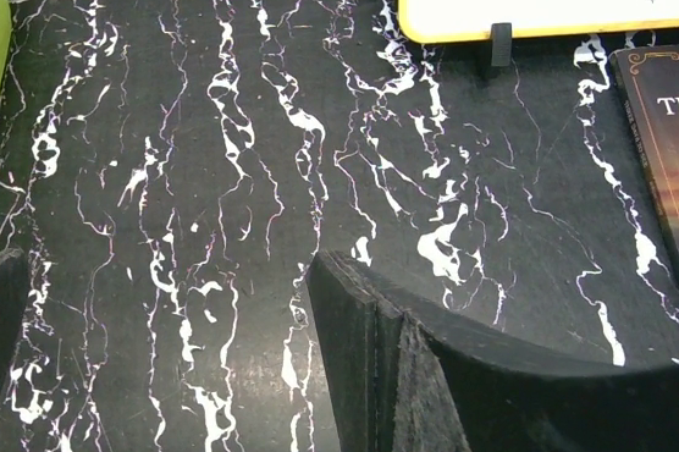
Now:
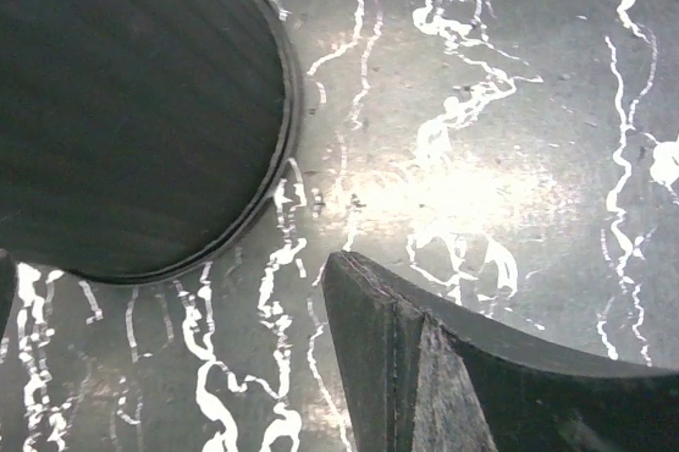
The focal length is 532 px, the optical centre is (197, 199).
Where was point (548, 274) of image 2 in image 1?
out of view
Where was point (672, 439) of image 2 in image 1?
on the gripper
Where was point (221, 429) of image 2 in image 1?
out of view
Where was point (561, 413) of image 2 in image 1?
on the gripper
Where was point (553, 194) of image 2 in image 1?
out of view
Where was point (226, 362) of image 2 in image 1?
out of view
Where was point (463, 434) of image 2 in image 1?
on the gripper
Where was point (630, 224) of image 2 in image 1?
out of view
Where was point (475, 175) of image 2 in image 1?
out of view
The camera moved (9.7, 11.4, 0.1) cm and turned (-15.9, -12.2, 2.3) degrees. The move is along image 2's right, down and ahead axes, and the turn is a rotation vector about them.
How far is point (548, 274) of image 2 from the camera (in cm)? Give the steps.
In image 1: out of view, so can't triangulate
Estimated depth ≈ 26.8 cm
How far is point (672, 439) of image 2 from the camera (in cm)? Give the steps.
In image 1: it moves with the camera, so can't triangulate
Estimated depth ≈ 4.8 cm
